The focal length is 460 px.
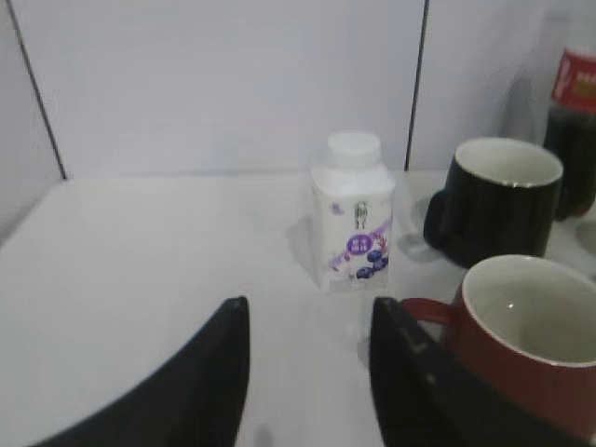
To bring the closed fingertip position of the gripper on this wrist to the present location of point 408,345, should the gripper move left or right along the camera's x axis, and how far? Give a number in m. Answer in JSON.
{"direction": "right", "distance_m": 0.019}

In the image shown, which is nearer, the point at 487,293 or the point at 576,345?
the point at 576,345

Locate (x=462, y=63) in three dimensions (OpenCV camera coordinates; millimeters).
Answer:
(167, -146, 469)

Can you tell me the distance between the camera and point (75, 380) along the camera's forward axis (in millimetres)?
299

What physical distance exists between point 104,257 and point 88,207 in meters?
0.094

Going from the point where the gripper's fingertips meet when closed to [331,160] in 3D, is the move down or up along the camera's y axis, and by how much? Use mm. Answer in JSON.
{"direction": "up", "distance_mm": 69}

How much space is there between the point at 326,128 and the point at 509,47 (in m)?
0.199

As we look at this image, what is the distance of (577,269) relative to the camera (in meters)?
0.384

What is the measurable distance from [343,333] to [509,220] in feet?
0.505

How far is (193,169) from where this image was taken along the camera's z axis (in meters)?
0.525

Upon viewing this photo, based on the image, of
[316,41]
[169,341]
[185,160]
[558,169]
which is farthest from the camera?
[185,160]

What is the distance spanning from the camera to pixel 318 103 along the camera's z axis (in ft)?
1.605

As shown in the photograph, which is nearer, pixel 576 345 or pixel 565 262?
pixel 576 345

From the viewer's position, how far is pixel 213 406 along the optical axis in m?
0.081

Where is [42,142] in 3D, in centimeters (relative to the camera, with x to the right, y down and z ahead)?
(-27.1, -6.9, 49.1)

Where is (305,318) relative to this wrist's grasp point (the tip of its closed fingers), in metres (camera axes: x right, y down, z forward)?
(0.003, 0.047, 0.221)

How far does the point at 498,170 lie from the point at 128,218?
1.148ft

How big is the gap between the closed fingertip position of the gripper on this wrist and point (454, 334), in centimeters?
15.6

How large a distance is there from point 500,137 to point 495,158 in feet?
0.427

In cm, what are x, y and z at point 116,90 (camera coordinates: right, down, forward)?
(-18.7, -12.1, 47.6)

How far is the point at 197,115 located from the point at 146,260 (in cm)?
17.2

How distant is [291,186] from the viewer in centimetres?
50.3

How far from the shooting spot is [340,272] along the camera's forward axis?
13.78 inches

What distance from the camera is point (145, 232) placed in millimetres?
436

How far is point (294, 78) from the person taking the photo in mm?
474

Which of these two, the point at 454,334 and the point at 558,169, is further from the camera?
the point at 558,169

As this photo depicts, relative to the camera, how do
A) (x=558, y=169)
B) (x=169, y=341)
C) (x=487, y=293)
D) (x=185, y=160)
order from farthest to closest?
(x=185, y=160)
(x=558, y=169)
(x=169, y=341)
(x=487, y=293)
